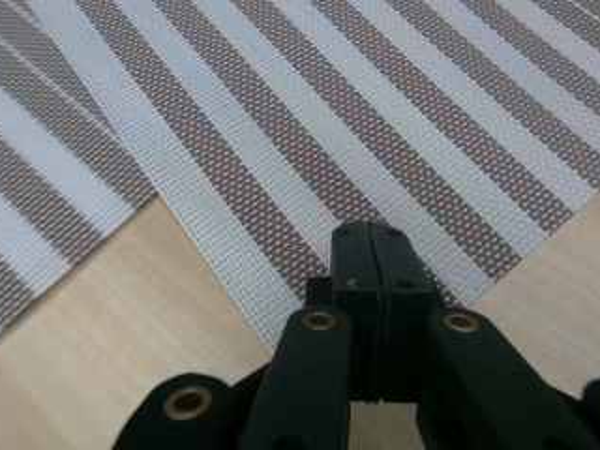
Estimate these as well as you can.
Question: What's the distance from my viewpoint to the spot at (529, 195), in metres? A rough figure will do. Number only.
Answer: 0.12

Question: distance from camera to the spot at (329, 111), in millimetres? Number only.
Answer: 141

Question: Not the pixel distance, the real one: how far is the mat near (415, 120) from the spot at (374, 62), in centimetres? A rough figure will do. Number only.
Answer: 3

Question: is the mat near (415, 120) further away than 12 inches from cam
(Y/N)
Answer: N.

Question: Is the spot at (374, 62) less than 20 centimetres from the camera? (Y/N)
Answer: Y.

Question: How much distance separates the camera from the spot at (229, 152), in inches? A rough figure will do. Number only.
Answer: 5

